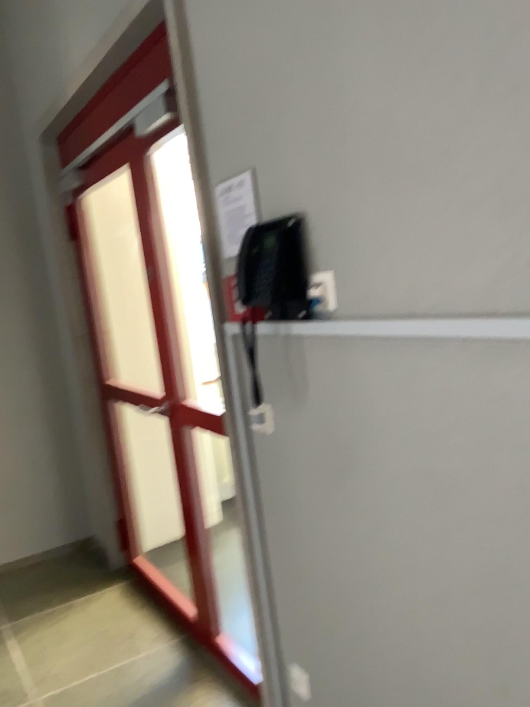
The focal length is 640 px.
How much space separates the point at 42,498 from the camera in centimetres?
390

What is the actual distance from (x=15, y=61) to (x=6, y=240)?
0.98 m

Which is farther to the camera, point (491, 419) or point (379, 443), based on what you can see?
point (379, 443)

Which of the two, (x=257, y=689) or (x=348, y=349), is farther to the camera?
(x=257, y=689)

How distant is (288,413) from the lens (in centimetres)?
172

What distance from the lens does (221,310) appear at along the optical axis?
6.20 feet

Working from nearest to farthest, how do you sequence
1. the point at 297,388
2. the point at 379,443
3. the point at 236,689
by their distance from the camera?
the point at 379,443, the point at 297,388, the point at 236,689

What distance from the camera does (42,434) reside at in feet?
12.7

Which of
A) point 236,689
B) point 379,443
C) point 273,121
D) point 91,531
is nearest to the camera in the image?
point 379,443

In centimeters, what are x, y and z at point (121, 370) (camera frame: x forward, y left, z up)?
(391, 88, -10)

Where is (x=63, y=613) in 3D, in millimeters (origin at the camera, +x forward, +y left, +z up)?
(3194, 1010, -1303)

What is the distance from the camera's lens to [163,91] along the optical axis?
6.84 ft

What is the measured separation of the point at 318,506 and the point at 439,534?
17.3 inches

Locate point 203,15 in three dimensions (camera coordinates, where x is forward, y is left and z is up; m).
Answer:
(1.73, 0.17, 0.90)

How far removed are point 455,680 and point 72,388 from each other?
308 centimetres

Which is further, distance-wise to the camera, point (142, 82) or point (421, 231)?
point (142, 82)

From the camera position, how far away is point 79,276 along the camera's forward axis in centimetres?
325

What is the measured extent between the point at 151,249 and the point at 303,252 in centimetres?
111

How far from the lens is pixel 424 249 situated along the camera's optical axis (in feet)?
3.92

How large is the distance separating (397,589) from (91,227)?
9.51ft

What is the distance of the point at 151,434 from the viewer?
148 inches

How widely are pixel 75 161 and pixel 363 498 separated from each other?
236 centimetres

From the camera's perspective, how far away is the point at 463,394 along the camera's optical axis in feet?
3.85
